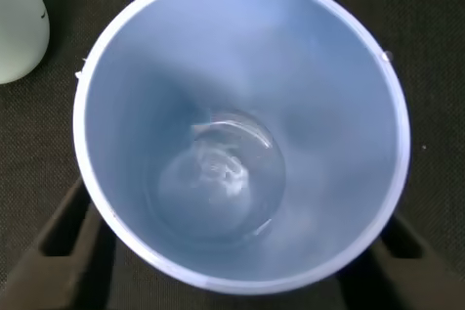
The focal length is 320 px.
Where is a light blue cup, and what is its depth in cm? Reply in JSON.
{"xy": [240, 125], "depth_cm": 13.6}
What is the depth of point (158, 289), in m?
0.17
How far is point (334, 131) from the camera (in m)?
0.09
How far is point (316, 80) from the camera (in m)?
0.09
